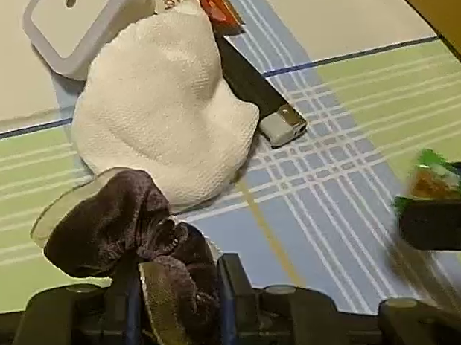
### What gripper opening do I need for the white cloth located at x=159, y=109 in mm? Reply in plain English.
Measured across, the white cloth located at x=159, y=109 comes to 76 millimetres.

